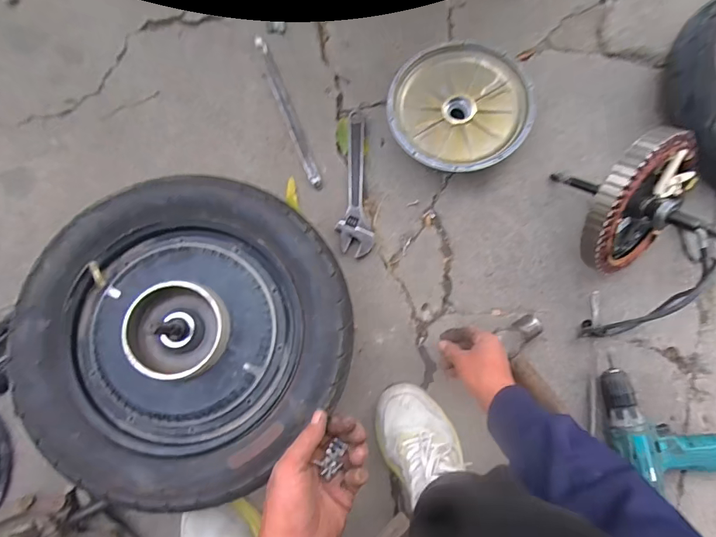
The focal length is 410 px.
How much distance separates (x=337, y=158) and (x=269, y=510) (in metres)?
0.515

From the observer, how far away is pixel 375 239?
0.662 m

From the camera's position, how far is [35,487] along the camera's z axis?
59.1cm

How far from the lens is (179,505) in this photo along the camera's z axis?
1.401 feet

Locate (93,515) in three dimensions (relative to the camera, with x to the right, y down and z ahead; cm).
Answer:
(-36.1, 33.6, 56.1)

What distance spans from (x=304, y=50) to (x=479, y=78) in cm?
30.0

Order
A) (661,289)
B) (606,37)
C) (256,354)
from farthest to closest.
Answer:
(606,37)
(661,289)
(256,354)

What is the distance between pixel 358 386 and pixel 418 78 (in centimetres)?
49.5

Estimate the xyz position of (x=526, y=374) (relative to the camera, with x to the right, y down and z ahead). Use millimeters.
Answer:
(247, 154, 600)

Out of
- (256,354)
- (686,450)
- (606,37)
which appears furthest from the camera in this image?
(606,37)

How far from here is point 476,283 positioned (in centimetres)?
65.2

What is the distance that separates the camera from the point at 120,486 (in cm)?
42.7

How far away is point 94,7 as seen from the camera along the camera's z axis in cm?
74.1

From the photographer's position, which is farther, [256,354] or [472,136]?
[472,136]

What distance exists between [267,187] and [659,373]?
2.199ft

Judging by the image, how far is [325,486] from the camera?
0.391m

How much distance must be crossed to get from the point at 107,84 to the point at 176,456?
61.6cm

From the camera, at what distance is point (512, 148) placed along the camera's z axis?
24.92 inches

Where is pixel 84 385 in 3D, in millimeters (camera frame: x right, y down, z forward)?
(-306, 131, 462)

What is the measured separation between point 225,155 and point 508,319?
0.530 metres

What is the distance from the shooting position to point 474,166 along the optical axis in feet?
2.069

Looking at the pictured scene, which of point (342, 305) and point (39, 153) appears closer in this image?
point (342, 305)
